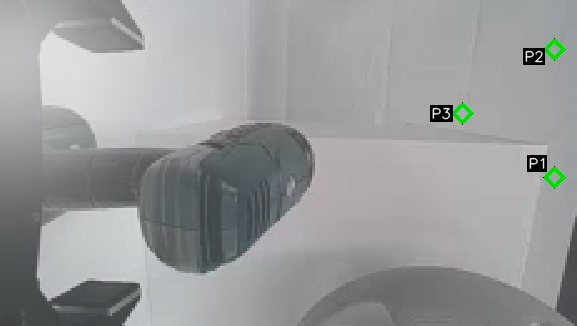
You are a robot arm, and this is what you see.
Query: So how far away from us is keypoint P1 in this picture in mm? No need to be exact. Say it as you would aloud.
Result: Eight hundred fifty-four millimetres.
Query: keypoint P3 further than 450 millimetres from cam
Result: Yes.
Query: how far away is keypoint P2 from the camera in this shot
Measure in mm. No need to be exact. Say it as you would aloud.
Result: Seven hundred ninety-eight millimetres.
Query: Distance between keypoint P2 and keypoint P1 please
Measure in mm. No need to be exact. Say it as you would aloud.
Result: Three hundred sixty-one millimetres.
